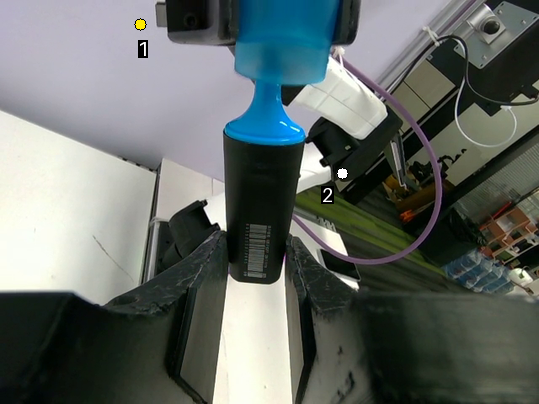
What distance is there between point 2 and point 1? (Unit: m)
Best guess: 0.428m.
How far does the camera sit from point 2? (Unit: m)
Its depth is about 0.482m.
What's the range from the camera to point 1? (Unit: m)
Maybe 0.563m.
